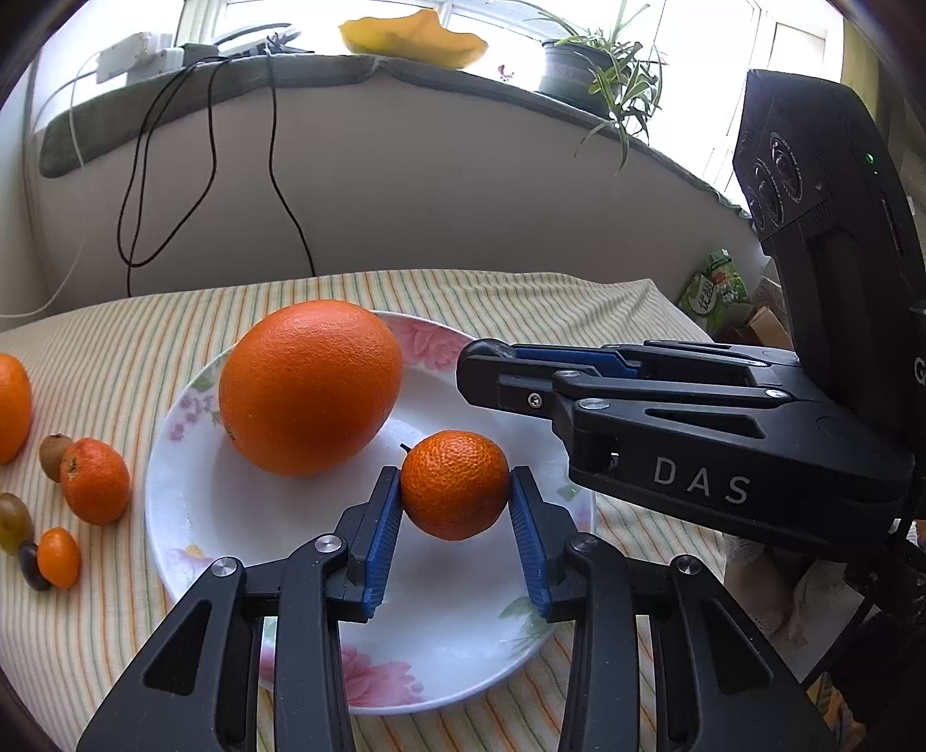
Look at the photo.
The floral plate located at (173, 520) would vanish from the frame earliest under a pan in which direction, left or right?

right

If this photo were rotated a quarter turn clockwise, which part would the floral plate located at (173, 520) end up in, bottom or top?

top

